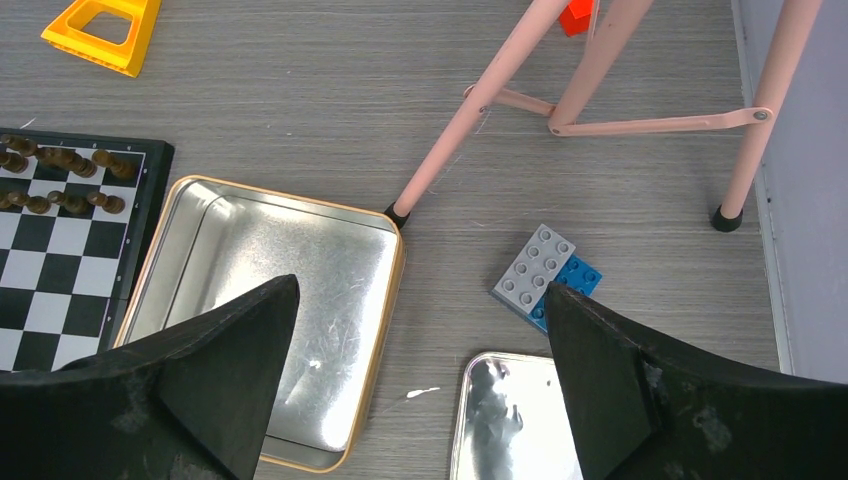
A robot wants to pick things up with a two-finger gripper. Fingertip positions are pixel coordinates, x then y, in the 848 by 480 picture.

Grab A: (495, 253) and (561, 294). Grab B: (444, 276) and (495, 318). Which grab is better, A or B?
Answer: A

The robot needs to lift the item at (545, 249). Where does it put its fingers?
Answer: [[501, 254], [554, 293]]

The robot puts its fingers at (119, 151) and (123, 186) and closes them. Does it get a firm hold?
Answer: Yes

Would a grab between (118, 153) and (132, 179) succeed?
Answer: Yes

